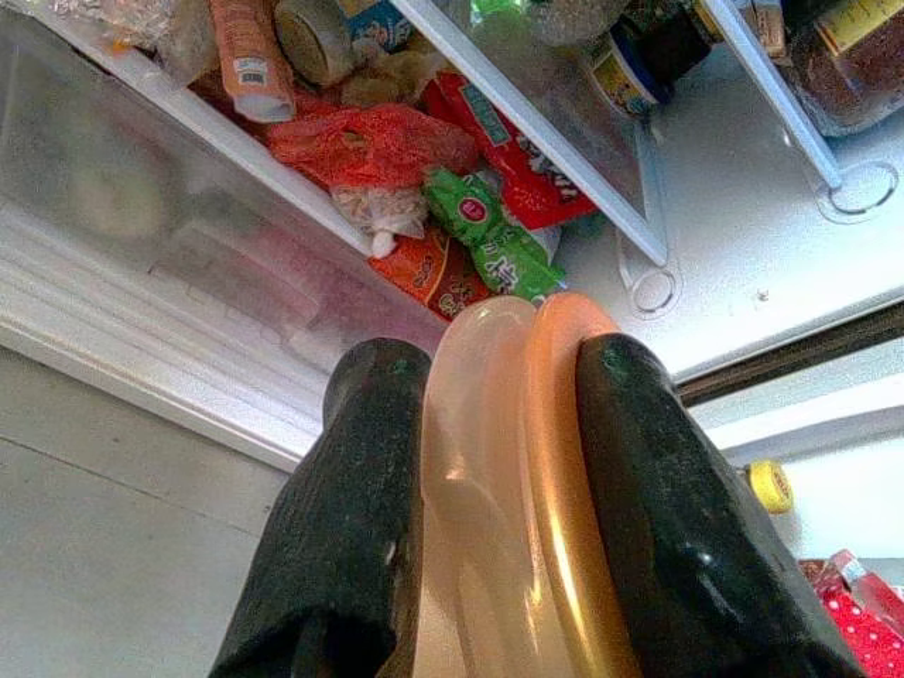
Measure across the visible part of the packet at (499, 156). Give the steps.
Actual size: about 17.5 cm
Edges: (429, 86), (564, 221)
Size in the image = sqrt((564 - 429)^2 + (221 - 86)^2) = 191 px
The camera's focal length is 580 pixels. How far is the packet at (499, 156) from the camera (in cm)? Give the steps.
Depth = focal length * actual size / size in the image = 580 * 17.5 / 191 = 53.1 cm
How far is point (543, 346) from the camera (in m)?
0.09
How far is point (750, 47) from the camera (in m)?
0.37
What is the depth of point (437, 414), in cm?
8.7
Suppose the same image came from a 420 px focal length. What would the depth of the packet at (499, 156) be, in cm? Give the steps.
Depth = focal length * actual size / size in the image = 420 * 17.5 / 191 = 38.5 cm
